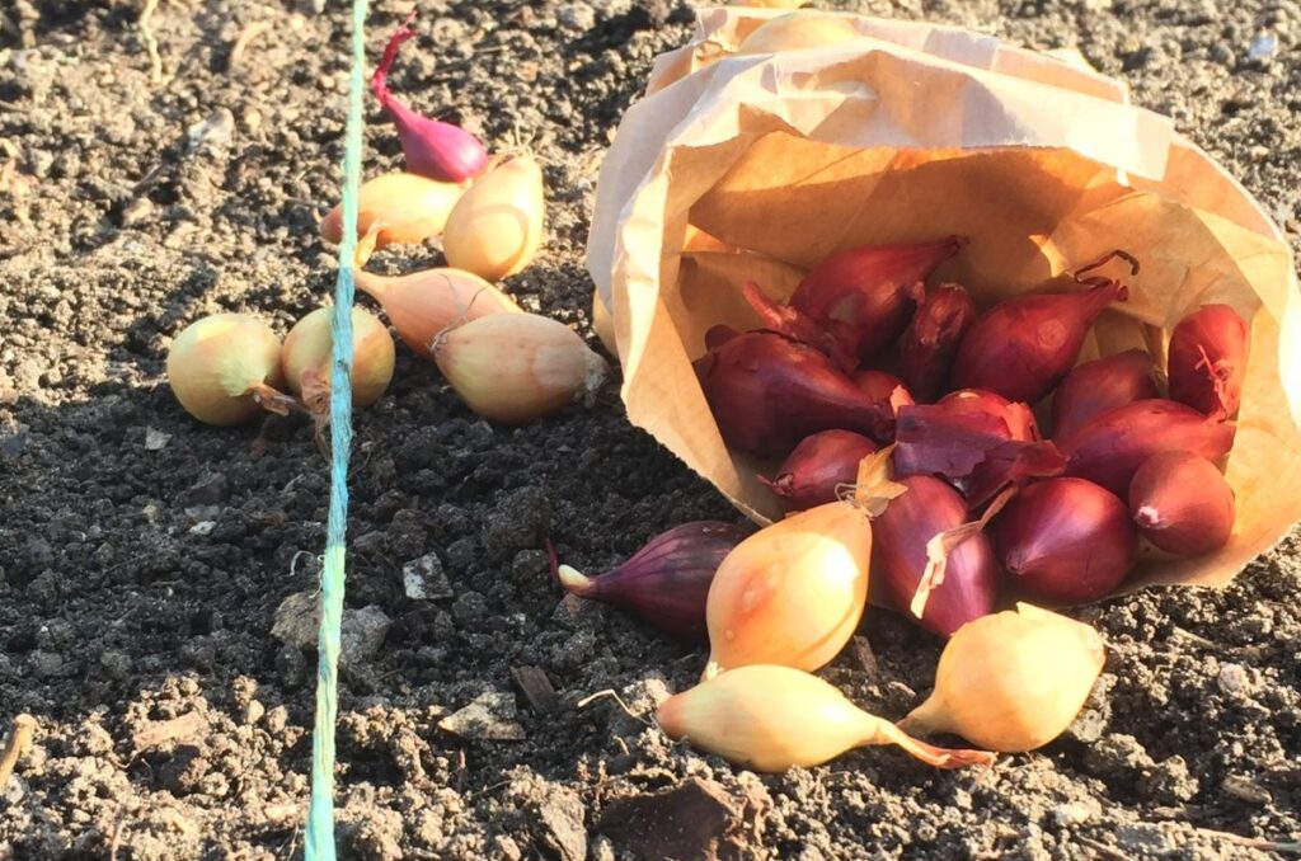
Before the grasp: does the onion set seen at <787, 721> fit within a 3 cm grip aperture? yes
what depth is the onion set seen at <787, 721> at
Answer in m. Relative to the camera, the onion set seen at <787, 721> sits at a depth of 0.317 m.
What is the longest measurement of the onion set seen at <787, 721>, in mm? End to end, the onion set seen at <787, 721> spans about 48 mm.
